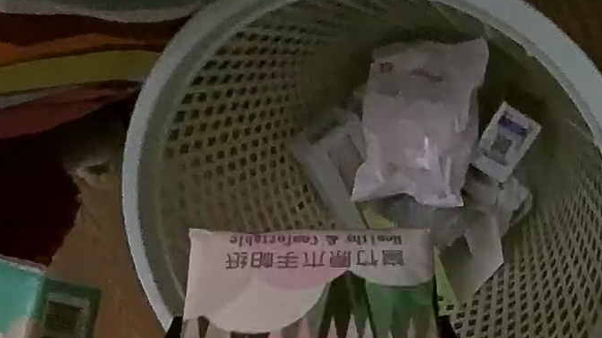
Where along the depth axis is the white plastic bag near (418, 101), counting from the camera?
36.1 centimeters

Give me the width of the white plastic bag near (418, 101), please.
7.9 centimeters

